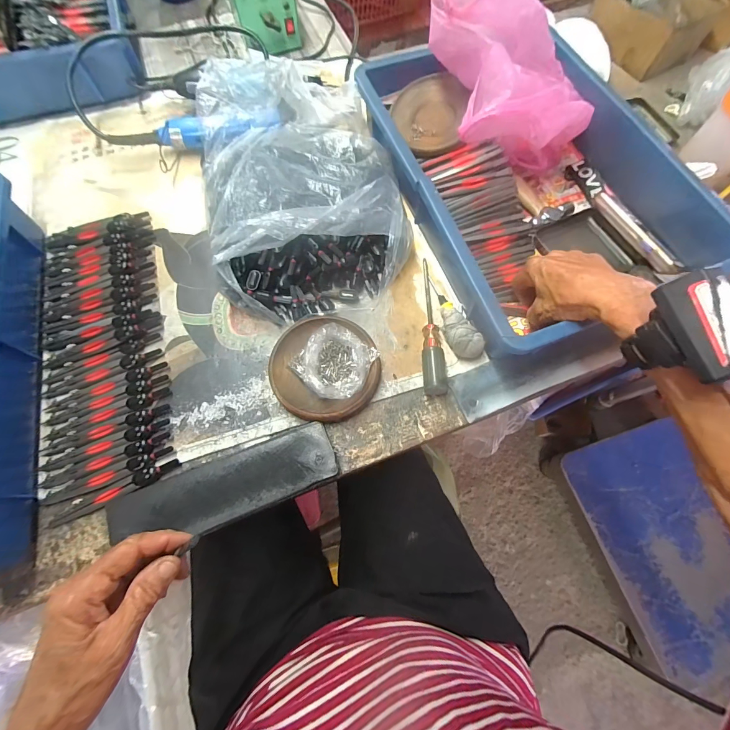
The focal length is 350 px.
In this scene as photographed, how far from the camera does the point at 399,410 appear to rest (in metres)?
0.369

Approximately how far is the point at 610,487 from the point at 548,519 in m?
0.176

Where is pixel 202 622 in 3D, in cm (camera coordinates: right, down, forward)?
(-17.2, 27.2, 36.4)

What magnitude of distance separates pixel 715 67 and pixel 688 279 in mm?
510

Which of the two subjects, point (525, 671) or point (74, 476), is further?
point (525, 671)

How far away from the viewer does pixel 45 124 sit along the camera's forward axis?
0.487 metres

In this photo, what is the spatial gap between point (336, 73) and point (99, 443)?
623mm

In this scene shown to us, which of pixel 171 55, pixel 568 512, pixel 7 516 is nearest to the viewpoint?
pixel 7 516

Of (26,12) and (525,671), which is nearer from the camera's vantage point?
(525,671)

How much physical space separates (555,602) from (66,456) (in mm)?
1046

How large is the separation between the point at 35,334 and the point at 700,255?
0.742 meters

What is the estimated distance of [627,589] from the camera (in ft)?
2.487

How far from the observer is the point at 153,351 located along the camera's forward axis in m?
0.384

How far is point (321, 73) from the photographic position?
545 mm

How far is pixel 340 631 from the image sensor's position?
0.351 metres

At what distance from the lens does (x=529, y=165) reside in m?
0.451

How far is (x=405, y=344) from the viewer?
1.293 ft

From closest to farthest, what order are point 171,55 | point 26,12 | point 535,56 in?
point 535,56 < point 26,12 < point 171,55

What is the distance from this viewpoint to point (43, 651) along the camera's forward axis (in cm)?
19.0

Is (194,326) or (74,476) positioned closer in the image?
(74,476)

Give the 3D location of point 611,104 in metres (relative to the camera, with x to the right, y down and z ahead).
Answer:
(0.303, -0.320, 0.424)

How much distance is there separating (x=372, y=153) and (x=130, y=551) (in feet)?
1.534

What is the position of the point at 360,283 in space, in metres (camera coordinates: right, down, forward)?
(-0.006, -0.098, 0.412)
